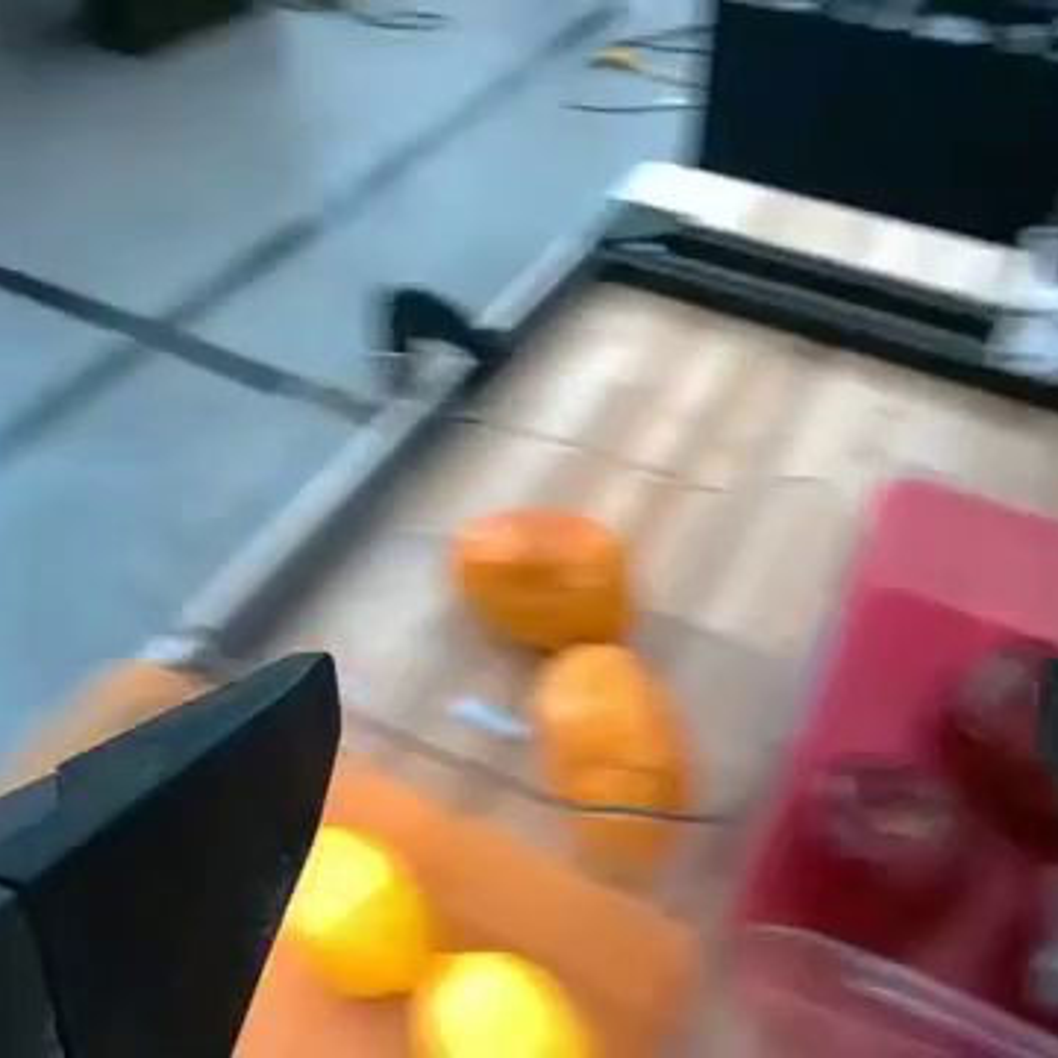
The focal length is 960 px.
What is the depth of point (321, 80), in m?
2.984
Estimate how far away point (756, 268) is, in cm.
67.6
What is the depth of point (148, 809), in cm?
7.0
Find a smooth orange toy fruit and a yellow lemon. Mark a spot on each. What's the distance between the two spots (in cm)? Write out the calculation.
Smooth orange toy fruit: at (542, 577), depth ≈ 42.2 cm
Yellow lemon: at (360, 930), depth ≈ 32.8 cm
Gap across the image ≈ 13.1 cm
Depth gap = 42.2 - 32.8 = 9.4 cm
Distance = √(gap across the image² + depth gap²) = √(13.1² + 9.4²) = 16.1 cm
